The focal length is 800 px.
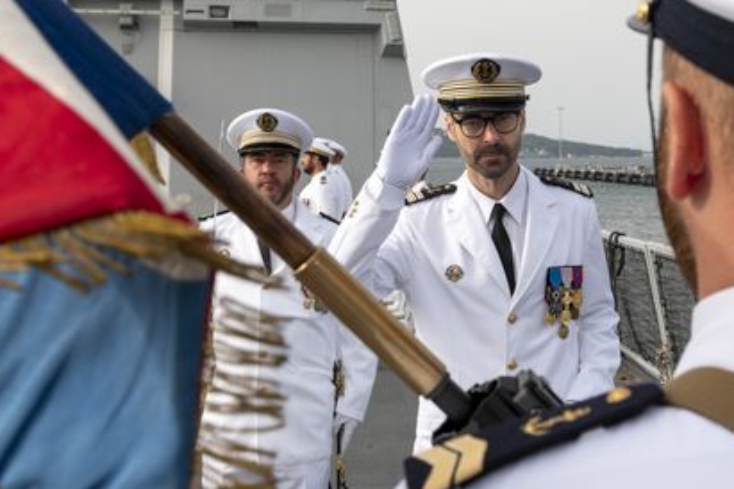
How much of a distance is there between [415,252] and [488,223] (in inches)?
12.2

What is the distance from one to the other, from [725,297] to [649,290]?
218 inches

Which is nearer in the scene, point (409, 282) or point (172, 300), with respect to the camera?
point (172, 300)

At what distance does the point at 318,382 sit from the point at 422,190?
37.2 inches

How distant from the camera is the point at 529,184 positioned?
326 cm

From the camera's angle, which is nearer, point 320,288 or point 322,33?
point 320,288

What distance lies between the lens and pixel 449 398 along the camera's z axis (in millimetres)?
1090

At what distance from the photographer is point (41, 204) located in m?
0.79

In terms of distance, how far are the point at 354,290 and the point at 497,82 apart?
2179mm

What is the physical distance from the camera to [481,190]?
10.5 feet

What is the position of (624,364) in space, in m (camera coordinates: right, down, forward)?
(2.18, 1.02, 6.87)

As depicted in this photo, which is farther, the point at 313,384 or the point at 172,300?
the point at 313,384

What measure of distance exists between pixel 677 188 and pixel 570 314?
7.68 feet

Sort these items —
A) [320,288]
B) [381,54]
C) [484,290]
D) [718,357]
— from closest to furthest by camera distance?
[718,357], [320,288], [484,290], [381,54]

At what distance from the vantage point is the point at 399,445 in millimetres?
5357

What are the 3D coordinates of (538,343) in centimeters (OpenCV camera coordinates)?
(64, 37, 303)

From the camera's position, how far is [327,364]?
353cm

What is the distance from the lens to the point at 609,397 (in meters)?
0.83

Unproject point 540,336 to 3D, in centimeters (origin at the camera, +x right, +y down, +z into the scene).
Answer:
(65, 35, 304)

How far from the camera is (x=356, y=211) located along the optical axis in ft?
9.04

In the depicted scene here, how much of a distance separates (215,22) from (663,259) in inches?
351

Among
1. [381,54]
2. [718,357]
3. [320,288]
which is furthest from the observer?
[381,54]

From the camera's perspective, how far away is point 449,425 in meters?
1.11
